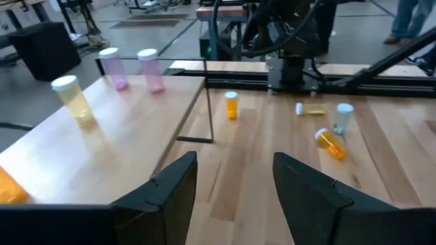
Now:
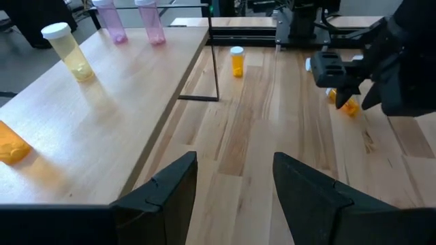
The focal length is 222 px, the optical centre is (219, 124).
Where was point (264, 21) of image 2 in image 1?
[257, 66]
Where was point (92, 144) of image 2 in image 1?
[88, 193]
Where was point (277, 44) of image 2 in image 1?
[269, 89]
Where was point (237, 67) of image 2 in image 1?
[231, 110]
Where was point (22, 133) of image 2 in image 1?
[20, 180]
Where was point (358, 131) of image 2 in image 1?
[347, 176]
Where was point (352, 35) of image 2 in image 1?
[338, 82]
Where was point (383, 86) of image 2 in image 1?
moved
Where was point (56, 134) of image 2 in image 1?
[54, 181]
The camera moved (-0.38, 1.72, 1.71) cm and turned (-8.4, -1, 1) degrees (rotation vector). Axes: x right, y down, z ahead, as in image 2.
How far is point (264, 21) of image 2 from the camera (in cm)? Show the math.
Match in image 1: (257, 66)
Lens distortion: small
Without the rotation = (257, 66) rotated by (8.4, 1, -1) degrees = (262, 29)
Parallax in y = 29 - 21 = 8 px, too small to triangulate
Depth ≈ 65.0 cm
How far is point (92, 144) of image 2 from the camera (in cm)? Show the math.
Match in image 1: (88, 193)
Lens distortion: small
Without the rotation = (88, 193) rotated by (8.4, 1, -1) degrees = (98, 160)
Parallax in y = 160 - 144 = 16 px
Pixels from centre = 160 - 124 = 36 px
Depth = (focal length · move down - pixels from centre · move ahead) / parallax = (222 · 1.72 - 36 · 1.71) / 16 = (381.84 - 61.56) / 16 = 320.28 / 16 = 20.0 cm
